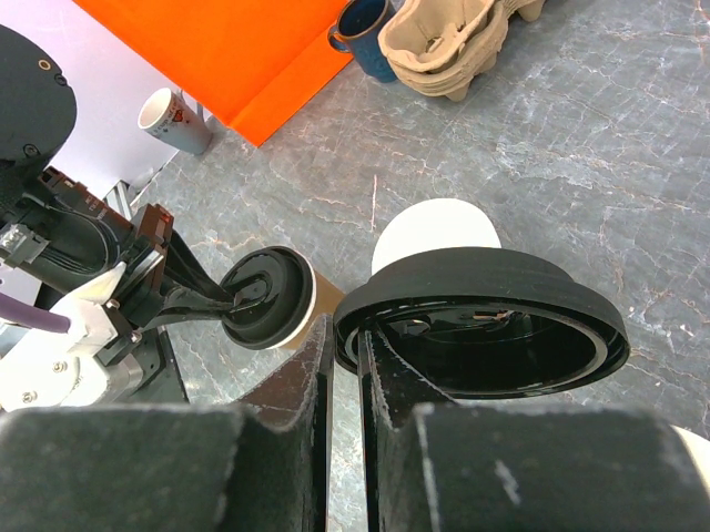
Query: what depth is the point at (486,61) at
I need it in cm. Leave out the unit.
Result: 42.4
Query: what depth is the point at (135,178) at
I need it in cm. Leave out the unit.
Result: 77.2
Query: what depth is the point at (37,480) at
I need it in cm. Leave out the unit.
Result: 3.1
